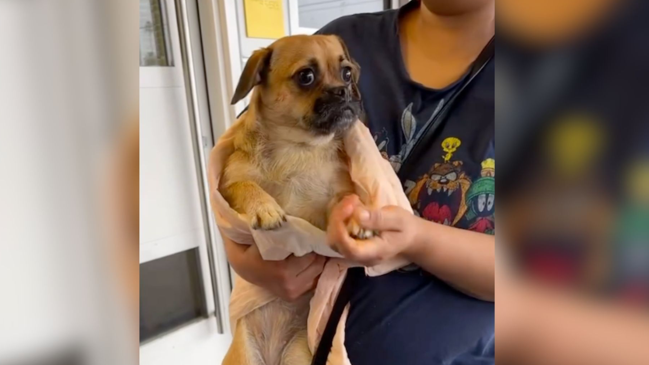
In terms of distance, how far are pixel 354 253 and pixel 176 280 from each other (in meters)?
1.40

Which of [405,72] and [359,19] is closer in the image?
[405,72]

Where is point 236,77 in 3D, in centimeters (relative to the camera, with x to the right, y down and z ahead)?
(-30, -35, 163)

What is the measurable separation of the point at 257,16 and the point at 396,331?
4.06ft

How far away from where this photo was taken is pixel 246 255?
2.86 feet

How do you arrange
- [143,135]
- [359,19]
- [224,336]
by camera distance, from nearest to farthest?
1. [359,19]
2. [143,135]
3. [224,336]

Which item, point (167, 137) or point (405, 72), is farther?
point (167, 137)

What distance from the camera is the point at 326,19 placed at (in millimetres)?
1758

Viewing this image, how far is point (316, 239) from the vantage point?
2.44ft

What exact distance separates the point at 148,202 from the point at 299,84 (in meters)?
0.90

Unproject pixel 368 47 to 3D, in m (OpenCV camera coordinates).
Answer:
(0.09, -0.27, 0.98)

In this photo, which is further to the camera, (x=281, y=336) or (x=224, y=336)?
(x=224, y=336)

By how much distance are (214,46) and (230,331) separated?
3.49ft

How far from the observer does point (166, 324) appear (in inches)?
70.9

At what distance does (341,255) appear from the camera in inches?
26.4

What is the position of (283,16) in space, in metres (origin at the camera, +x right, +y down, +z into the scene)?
(-0.13, -0.52, 1.52)

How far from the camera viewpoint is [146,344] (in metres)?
1.66

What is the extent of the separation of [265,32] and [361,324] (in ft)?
3.56

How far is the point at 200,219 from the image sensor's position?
180 centimetres

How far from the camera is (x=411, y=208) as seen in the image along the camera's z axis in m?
0.78

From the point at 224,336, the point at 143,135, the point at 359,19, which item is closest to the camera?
the point at 359,19

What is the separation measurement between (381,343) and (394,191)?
0.82ft

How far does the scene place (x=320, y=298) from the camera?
0.82 m
